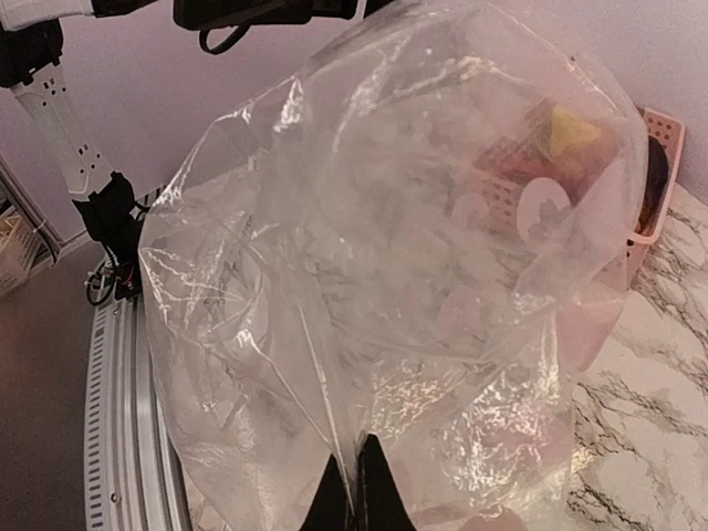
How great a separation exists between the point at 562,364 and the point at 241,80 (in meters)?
0.693

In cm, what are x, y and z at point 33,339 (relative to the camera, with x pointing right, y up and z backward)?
(-54.1, -13.4, -50.1)

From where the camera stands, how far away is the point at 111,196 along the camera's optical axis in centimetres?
47.2

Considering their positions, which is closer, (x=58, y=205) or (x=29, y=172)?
(x=29, y=172)

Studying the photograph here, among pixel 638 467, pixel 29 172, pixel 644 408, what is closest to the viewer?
pixel 638 467

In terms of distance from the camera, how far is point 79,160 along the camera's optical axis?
1.340 feet

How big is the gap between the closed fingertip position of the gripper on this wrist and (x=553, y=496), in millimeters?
233

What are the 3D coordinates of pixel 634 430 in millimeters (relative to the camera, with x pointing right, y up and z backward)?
(236, -138, -227)

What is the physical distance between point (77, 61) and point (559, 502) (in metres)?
0.893

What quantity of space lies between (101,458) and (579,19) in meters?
0.890

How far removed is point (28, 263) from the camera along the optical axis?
0.662m

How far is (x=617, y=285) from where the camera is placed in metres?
0.311

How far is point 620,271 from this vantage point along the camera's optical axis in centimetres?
30.2

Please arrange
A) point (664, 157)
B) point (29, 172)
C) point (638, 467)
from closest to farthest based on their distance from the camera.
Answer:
point (638, 467), point (664, 157), point (29, 172)

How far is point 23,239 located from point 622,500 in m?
1.060

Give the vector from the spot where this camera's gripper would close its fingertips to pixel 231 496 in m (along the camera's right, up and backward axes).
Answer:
(-0.094, -0.142, -0.171)

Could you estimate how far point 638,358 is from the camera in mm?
266

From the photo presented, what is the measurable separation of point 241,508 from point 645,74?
0.706 meters

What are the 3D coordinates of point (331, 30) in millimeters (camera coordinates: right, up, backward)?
(-26, 458, -660)

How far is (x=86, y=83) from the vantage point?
1.769 feet

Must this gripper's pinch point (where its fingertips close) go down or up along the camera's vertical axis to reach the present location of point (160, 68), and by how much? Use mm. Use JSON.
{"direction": "up", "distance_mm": 408}

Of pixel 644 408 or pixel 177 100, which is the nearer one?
pixel 644 408

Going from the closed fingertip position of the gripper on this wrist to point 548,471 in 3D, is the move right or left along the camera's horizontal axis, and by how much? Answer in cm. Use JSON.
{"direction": "right", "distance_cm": 15.3}

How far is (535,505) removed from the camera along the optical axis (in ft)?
0.712

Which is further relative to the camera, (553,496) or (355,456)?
(553,496)

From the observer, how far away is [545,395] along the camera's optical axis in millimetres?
263

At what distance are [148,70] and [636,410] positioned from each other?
84.1cm
